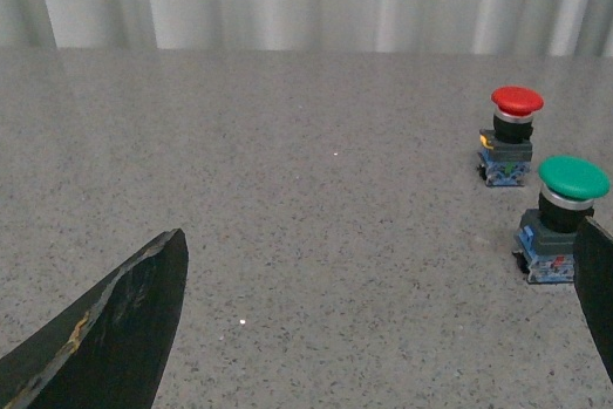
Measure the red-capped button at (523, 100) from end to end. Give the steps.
Actual size ≈ 3.7 cm
Edge pixels: (492, 100), (543, 100)
Apparent size = 543 − 492 = 51 px
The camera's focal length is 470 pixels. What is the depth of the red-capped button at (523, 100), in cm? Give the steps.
Depth = focal length × actual size ÷ apparent size = 470 × 3.7 ÷ 51 = 34.1 cm
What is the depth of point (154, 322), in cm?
8.3
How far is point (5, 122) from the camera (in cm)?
48.0
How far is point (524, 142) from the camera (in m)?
0.367
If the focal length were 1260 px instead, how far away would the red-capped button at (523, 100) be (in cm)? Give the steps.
Depth = focal length × actual size ÷ apparent size = 1260 × 3.7 ÷ 51 = 91.4 cm
